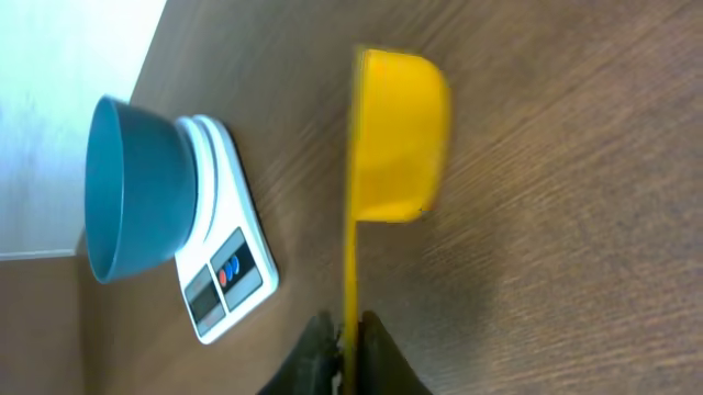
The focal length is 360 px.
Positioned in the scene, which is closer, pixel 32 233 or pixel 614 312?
pixel 614 312

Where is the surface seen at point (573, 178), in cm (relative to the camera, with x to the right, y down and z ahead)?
(9.6, -0.8, 15.1)

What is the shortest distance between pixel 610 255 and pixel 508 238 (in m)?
0.04

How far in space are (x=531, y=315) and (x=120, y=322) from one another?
712 mm

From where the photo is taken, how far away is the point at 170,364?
1.519 ft

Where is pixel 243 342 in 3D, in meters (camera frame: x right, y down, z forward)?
(-0.099, 0.138, 0.336)

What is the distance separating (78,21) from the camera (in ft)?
1.67

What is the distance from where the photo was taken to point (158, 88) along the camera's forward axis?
53.6 cm

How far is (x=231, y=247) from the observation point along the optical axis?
0.31 m

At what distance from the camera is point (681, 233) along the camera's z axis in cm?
12.7

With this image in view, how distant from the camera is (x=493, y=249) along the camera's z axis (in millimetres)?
174

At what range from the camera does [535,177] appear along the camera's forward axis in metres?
0.16

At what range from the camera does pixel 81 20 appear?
0.51 m

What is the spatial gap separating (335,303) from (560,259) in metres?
0.15

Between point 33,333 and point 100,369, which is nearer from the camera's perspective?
point 100,369

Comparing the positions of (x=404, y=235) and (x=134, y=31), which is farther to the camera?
(x=134, y=31)

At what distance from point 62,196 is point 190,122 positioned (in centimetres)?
67.2
